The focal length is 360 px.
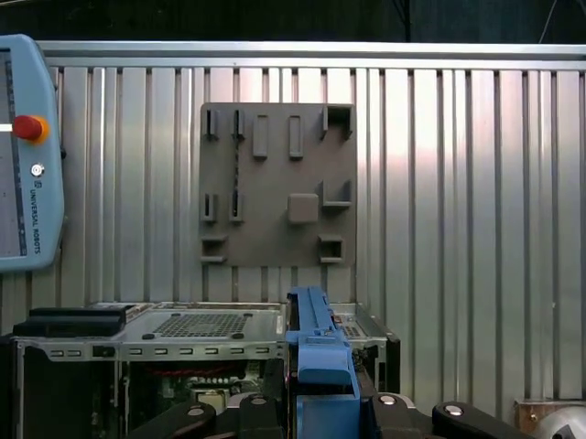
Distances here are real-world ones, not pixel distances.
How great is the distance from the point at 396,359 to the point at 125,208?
1.248ft

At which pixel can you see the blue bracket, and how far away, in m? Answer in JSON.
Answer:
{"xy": [315, 343], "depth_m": 0.141}

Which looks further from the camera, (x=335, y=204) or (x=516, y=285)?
(x=516, y=285)

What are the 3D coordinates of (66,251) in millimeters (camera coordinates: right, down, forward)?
(-303, 37, 479)

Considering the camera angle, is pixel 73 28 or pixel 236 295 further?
pixel 73 28

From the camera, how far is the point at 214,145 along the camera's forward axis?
0.475 m

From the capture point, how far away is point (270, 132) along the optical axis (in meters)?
0.473

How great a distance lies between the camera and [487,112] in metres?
0.491

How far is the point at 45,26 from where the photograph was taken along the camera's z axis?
1.278 metres

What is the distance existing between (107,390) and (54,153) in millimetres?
307

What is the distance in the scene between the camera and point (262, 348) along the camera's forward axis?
0.315 metres

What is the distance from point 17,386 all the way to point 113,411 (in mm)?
179

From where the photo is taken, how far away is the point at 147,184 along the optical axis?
48.4 cm

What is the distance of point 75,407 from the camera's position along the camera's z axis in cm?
42.2

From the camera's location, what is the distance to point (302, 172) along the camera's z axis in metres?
0.476

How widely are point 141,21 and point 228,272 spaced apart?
1221 millimetres

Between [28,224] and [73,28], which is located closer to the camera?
[28,224]

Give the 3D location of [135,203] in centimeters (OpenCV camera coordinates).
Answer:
(-21.1, -2.7, 48.1)
